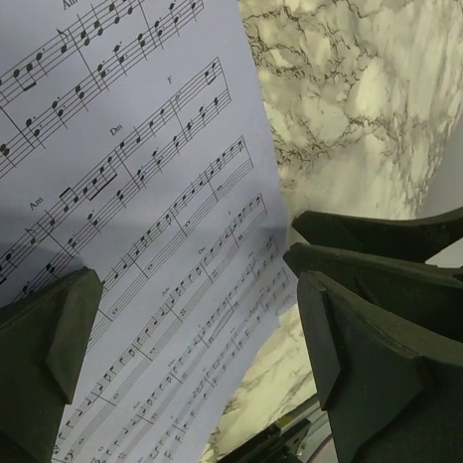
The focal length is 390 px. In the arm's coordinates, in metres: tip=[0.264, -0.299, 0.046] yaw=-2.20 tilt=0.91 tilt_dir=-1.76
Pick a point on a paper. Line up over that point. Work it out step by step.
Paper: pixel (111, 152)
Where the gripper would land: (139, 248)
Error right in the picture ≈ -0.008 m
Error up in the picture ≈ 0.045 m
Picture right, in the arm's axes = (cos(yaw), sin(yaw)) = (cos(-2.20), sin(-2.20)) = (-0.589, -0.808)
Picture up, in the arm's axes = (-sin(yaw), cos(yaw)) = (0.808, -0.589)
Move = error right · picture right + error up · picture up = -0.008 · (-0.589, -0.808) + 0.045 · (0.808, -0.589) = (0.041, -0.020) m
Target = tip + move = (0.264, -0.299) + (0.041, -0.020) = (0.305, -0.319) m
Distance to move = √(0.041² + (-0.020)²) = 0.046 m
Lined up before moving (within 0.02 m)? 0.046 ≥ 0.02, so no
